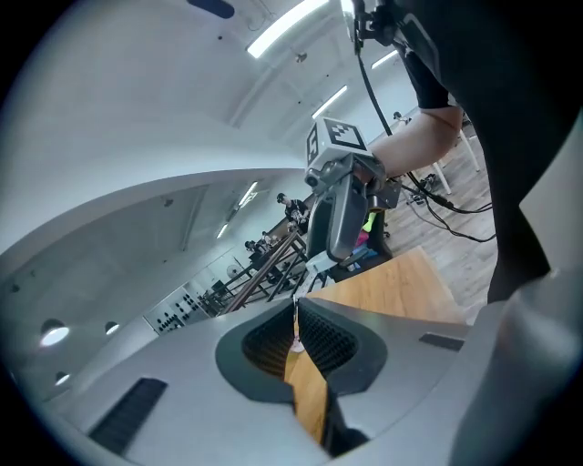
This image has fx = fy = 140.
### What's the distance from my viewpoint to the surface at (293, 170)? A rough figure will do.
The camera is 3.5 m from the surface at (293, 170).

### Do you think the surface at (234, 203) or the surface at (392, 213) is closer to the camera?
The surface at (392, 213) sits closer.

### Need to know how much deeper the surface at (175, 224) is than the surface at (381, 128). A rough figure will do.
The gap is 0.5 m.

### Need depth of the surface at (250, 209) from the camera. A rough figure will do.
Approximately 5.4 m.

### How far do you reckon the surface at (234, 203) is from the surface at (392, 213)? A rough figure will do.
I get 5.2 m.

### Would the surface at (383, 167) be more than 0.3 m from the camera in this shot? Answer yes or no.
No.

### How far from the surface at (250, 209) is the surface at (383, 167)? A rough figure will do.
Approximately 5.6 m.

